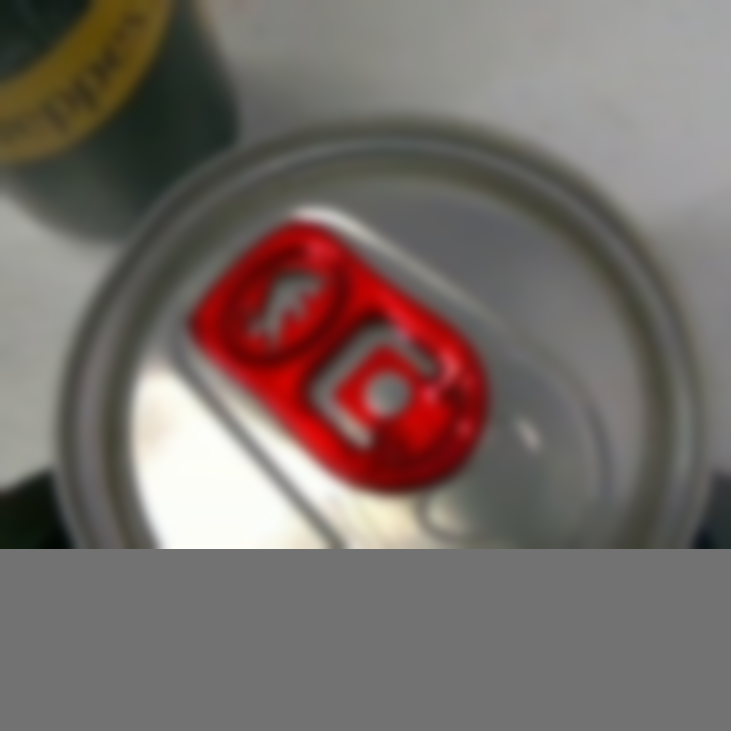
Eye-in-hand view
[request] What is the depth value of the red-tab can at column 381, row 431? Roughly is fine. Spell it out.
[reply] Nine centimetres.
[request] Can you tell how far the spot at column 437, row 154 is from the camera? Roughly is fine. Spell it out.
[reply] Ten centimetres.
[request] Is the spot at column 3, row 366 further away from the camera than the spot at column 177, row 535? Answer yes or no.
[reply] Yes.
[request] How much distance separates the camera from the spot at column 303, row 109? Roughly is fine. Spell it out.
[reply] Twenty-four centimetres.
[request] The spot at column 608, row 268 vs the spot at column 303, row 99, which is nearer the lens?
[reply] The spot at column 608, row 268.
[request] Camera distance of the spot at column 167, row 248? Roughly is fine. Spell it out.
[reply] Ten centimetres.
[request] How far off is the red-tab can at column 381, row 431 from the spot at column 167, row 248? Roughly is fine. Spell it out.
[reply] Three centimetres.
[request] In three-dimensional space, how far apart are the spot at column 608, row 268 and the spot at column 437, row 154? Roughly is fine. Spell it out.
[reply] Two centimetres.
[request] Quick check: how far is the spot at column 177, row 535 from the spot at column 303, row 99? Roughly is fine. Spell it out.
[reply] Seventeen centimetres.
